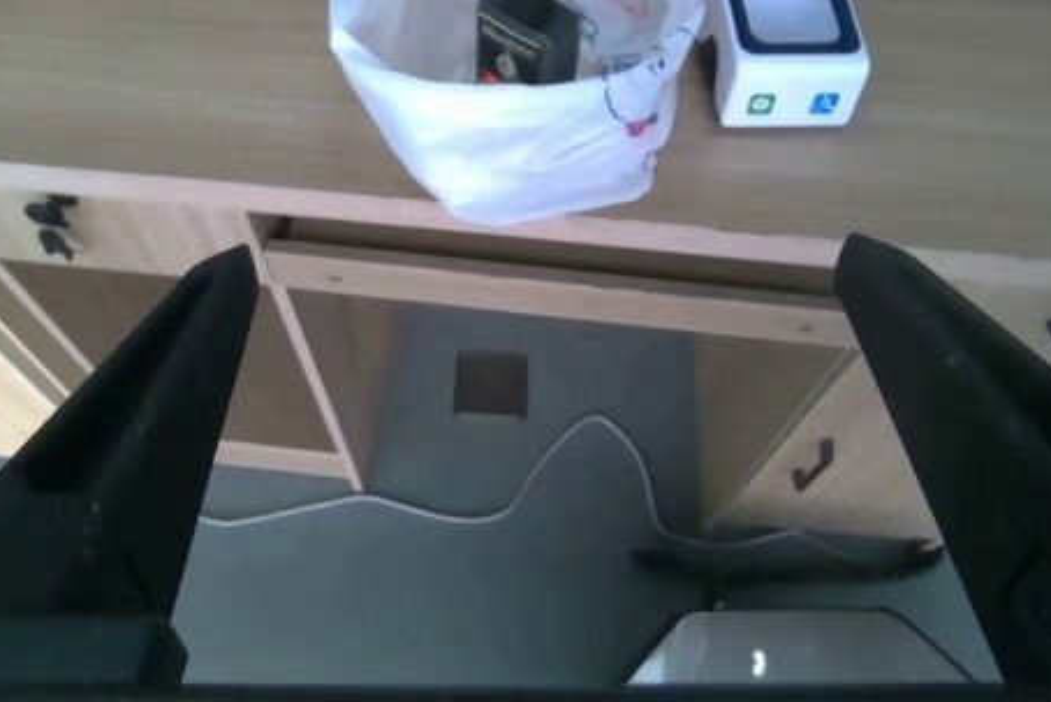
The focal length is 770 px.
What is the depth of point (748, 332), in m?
0.622
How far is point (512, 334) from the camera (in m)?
1.272
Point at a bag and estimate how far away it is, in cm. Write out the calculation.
Pixel: (526, 154)
Endpoints: (332, 46), (691, 46)
Size in pixels = 691 − 332 = 359 px
Real size ≈ 22.4 cm
Distance from the camera = focal length × real size ÷ size in pixels = 770 × 22.4 ÷ 359 = 48.0 cm
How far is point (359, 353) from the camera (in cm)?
100.1
